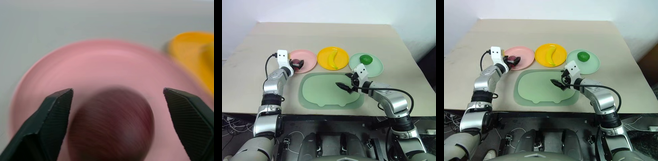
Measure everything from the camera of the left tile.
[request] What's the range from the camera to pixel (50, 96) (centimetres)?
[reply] Around 7.9cm.
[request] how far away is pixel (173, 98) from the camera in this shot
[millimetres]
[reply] Around 90mm.
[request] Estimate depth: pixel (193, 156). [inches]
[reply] Around 2.7in.
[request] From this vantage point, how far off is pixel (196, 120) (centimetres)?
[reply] Around 6.6cm.
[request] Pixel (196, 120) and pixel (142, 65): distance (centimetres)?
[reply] Around 13.1cm.
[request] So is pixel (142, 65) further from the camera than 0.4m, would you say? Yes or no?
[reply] No.
